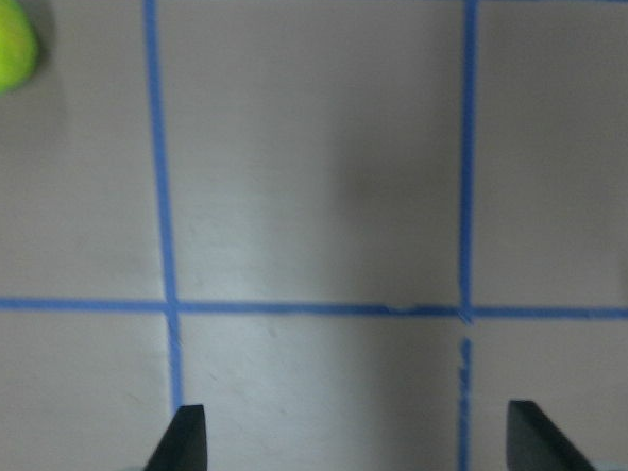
Query: camera to the spot at (387, 55) distance pls
Result: About 0.372 m.
Query: Distance of the spot at (421, 278) from the lens?
Result: About 0.393 m.
Query: the depth at the spot at (549, 278)?
Result: About 0.391 m.
Query: Could you estimate how far the spot at (352, 35) is from the camera?
Result: About 0.371 m.
